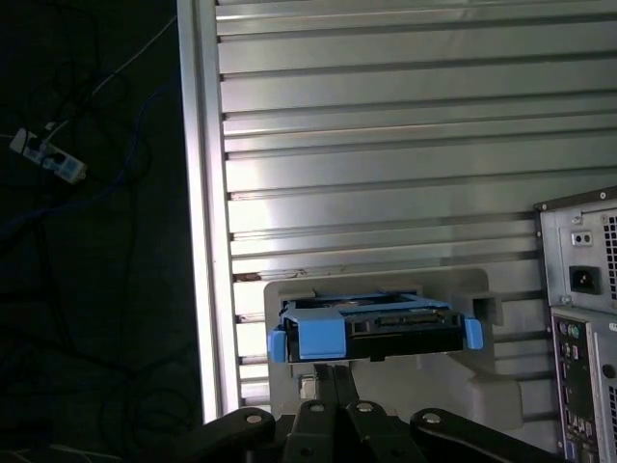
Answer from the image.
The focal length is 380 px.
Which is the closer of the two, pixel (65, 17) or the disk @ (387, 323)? disk @ (387, 323)
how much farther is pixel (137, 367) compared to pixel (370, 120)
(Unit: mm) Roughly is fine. 791
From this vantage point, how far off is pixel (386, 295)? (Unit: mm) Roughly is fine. 330
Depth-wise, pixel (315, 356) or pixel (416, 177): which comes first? pixel (315, 356)
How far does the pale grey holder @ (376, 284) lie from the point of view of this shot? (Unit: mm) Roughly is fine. 369
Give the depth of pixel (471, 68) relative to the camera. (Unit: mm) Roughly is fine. 385
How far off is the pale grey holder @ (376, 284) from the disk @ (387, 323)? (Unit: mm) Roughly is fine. 154
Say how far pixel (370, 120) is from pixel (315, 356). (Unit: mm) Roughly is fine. 255
